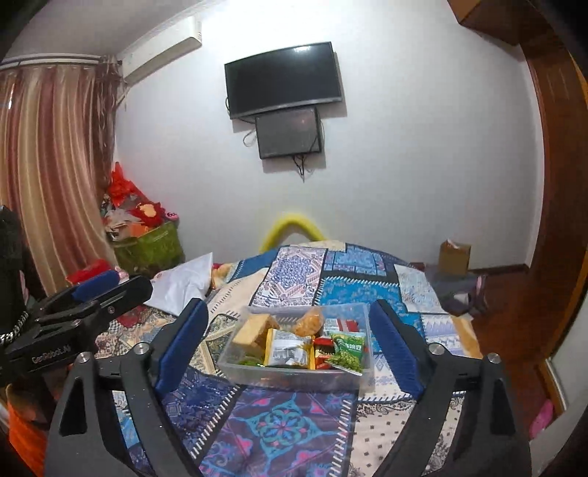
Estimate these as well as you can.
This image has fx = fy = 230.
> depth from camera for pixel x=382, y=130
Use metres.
It's roughly 1.192 m from the lens.
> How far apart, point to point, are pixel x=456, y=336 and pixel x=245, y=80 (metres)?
My estimate is 1.623 m.
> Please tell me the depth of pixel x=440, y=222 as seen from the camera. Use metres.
I'd estimate 1.311 m.
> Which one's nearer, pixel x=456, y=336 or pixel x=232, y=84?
Pixel x=456, y=336 is nearer the lens.
